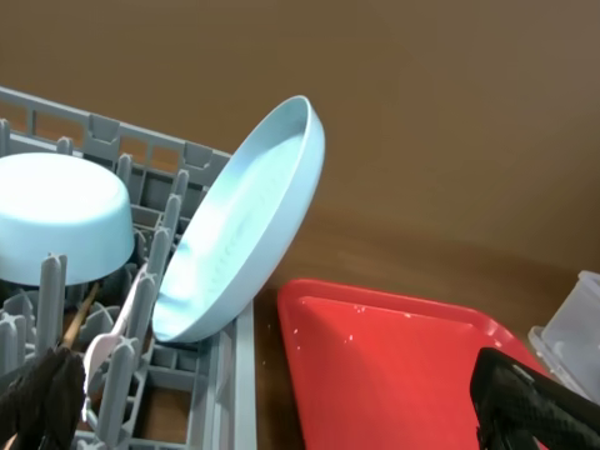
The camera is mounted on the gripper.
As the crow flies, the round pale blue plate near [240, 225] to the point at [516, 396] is 0.240 meters.
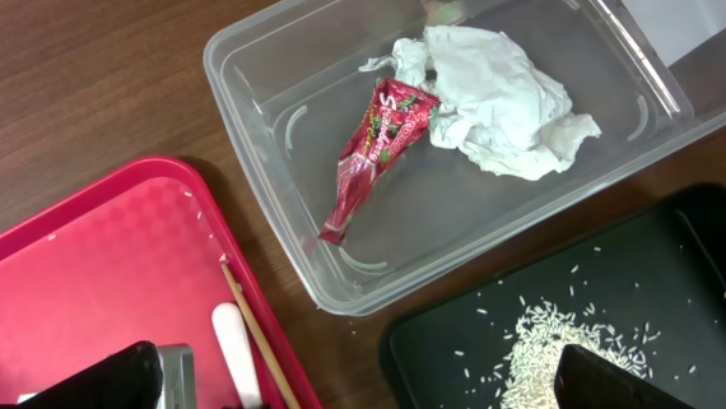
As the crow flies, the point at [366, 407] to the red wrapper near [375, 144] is 0.195 meters.
